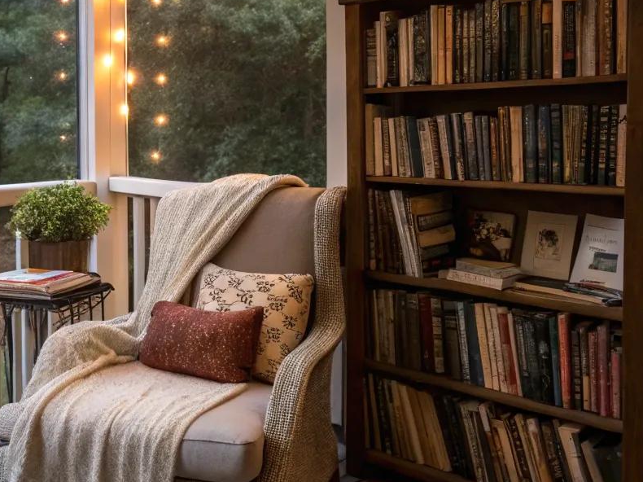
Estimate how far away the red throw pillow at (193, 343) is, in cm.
234.0
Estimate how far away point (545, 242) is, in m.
2.400
